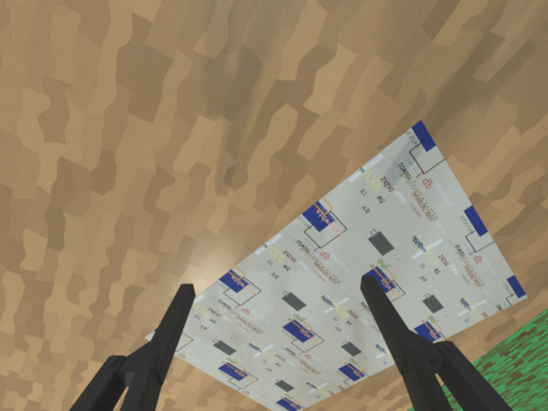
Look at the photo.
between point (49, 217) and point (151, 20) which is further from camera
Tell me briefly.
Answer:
I'd go with point (49, 217).
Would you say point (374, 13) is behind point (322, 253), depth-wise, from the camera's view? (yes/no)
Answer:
no
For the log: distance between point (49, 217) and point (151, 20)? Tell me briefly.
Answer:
They're about 15.4 cm apart.
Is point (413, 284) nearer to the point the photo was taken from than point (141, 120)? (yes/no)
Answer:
no
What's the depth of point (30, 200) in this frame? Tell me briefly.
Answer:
I'd say 16.9 cm.
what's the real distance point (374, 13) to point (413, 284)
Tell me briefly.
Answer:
Roughly 20.4 cm.
